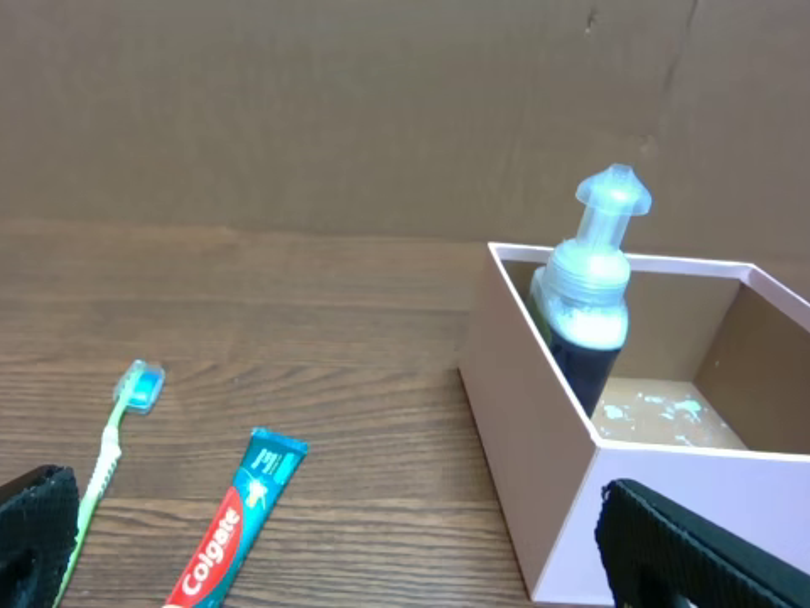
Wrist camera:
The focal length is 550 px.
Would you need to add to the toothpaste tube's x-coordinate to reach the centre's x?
yes
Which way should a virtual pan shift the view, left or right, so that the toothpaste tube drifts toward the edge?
right
